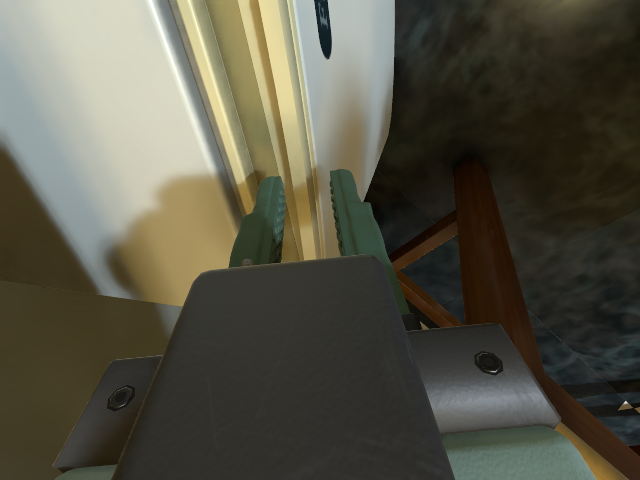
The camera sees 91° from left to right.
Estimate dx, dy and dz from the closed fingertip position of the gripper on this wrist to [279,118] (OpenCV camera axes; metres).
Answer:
(-0.015, -0.037, 0.002)

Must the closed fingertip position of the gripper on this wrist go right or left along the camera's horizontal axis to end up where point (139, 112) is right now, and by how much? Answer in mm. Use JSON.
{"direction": "left", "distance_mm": 93}

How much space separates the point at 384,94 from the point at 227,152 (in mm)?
335

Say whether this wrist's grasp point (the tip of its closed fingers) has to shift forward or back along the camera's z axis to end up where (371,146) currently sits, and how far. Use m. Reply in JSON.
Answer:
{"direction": "forward", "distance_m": 0.211}

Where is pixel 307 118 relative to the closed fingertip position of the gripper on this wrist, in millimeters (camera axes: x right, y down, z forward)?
(0, -37, 1)

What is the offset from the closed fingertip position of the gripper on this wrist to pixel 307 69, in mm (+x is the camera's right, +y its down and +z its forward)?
(0, -60, -4)

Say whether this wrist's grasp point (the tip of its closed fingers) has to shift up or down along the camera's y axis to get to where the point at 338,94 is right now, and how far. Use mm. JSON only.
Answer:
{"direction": "up", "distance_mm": 73}

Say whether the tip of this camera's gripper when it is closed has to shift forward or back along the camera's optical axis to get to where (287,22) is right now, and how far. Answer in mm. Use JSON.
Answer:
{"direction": "back", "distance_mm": 28}

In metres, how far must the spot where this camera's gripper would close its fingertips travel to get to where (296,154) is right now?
0.018

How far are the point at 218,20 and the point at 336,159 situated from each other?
109mm

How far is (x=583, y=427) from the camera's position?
27.4 cm

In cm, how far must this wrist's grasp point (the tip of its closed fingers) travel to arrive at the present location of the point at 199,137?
6.7

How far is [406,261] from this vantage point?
0.574 meters

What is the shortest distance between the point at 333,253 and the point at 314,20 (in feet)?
0.504

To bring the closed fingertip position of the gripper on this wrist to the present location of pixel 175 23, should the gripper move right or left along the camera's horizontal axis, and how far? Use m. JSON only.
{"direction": "left", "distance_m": 0.062}

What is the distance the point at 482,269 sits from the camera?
357 mm

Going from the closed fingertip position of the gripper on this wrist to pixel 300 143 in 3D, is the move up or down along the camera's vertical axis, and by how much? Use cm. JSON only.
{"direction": "up", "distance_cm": 2.2}

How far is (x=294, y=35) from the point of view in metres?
0.145

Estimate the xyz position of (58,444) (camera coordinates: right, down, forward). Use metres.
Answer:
(-0.372, 0.291, 0.450)

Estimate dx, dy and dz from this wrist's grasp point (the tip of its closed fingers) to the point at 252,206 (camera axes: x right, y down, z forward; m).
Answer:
(-0.035, 0.007, 0.028)
